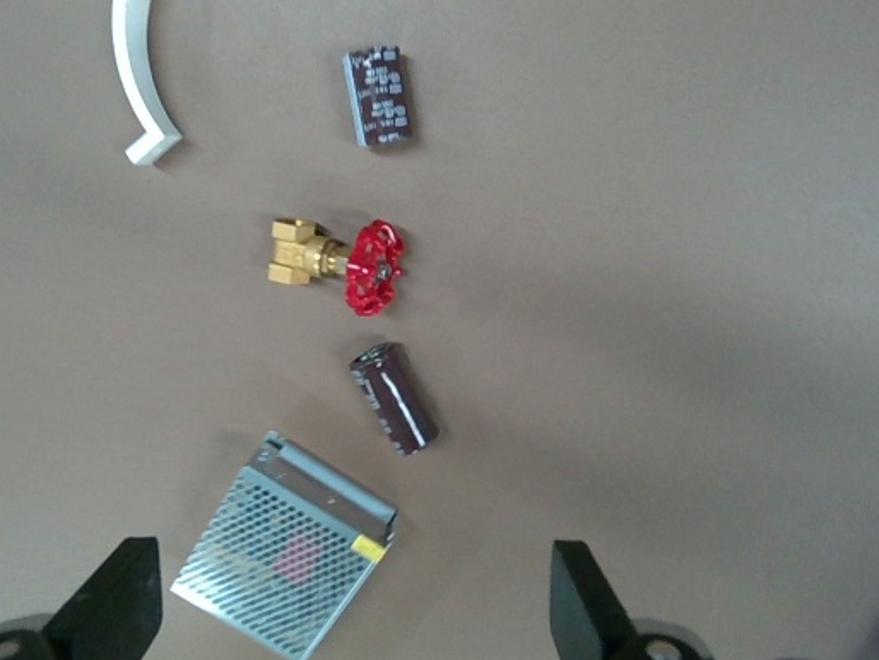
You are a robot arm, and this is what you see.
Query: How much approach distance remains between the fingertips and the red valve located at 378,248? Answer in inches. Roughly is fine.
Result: 7 in
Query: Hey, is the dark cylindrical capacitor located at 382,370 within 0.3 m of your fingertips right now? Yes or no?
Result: yes
